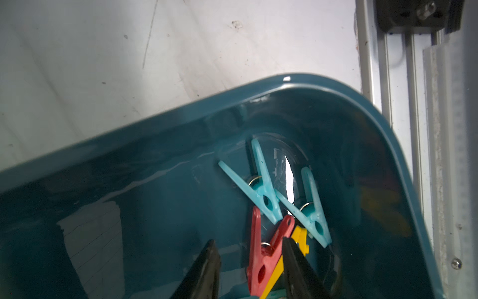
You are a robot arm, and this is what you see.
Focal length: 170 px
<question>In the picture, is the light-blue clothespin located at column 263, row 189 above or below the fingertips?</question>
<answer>The light-blue clothespin located at column 263, row 189 appears above the fingertips in the picture.</answer>
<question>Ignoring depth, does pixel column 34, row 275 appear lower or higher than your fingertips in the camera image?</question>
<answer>In the camera image, pixel column 34, row 275 appears lower than the fingertips.</answer>
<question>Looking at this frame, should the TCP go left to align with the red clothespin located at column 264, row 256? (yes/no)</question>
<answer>No</answer>
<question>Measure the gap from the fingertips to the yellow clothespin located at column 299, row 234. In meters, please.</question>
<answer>0.046 meters in a straight line.</answer>
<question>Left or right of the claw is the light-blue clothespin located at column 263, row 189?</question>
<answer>Hmm, right.</answer>
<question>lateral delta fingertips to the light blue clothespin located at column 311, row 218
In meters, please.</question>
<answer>It comes to 0.045 meters to the right.</answer>
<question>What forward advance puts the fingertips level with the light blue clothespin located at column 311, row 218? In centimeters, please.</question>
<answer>Approximately 2.2 centimeters.</answer>
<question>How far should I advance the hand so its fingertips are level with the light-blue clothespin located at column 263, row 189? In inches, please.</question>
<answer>Close to 1.0 inches.</answer>
